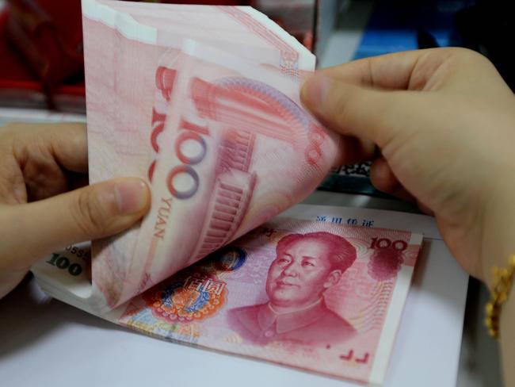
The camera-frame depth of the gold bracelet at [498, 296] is 12.3 in.
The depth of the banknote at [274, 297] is 13.5 in.
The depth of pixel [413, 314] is 13.0 in.
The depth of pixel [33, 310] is 14.6 in.
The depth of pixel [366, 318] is 12.9 in.
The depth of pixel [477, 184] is 12.5 in.
